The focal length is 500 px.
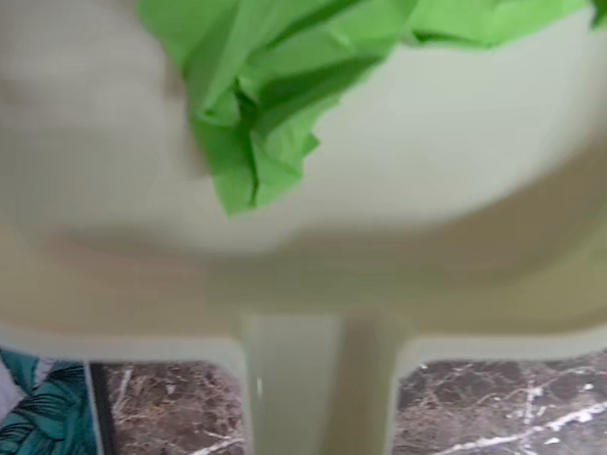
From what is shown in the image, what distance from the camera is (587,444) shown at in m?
0.35

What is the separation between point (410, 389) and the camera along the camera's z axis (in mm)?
384

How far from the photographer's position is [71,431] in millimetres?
490

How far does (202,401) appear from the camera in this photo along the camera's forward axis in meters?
0.44

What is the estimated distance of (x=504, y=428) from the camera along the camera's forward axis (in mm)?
362

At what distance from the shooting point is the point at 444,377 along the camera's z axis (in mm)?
378

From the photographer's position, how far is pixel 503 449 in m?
0.36

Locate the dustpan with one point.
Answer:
(42, 173)
